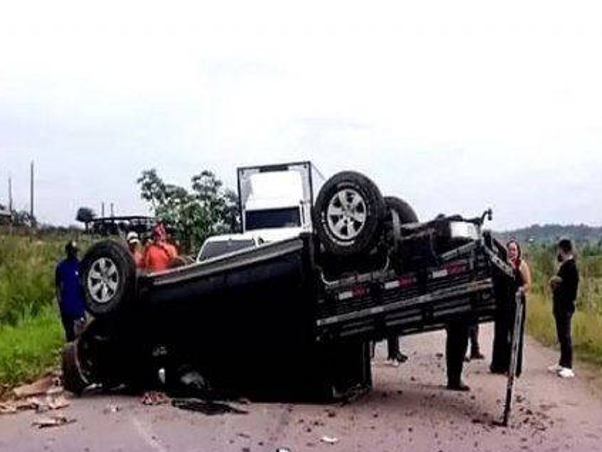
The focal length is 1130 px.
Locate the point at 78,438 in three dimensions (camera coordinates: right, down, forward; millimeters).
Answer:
(-1829, 1754, 9389)

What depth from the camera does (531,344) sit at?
20.0 m

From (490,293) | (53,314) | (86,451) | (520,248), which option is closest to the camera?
(86,451)

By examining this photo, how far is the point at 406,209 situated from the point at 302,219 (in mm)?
14085

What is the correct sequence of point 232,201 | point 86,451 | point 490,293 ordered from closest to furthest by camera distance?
point 86,451, point 490,293, point 232,201

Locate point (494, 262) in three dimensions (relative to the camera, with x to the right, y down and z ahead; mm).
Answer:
(1865, 350, 10822)

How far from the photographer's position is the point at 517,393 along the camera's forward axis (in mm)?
12483

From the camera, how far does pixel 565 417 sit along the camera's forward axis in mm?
10819

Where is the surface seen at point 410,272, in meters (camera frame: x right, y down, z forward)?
(1.07, 0.45, 11.01)

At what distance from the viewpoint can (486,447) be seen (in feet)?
29.8

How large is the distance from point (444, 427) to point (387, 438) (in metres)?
0.84

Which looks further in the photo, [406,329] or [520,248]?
[520,248]

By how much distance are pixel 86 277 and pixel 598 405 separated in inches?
223

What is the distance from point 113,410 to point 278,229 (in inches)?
591

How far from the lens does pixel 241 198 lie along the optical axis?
28.2 m

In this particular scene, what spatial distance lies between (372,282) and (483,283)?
3.66 feet

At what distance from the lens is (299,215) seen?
2717 cm

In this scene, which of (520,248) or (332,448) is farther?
(520,248)

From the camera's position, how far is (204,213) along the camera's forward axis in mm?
36409

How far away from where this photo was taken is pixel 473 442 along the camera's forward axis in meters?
9.25

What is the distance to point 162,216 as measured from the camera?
36055mm

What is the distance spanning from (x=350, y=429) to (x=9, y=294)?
486 inches
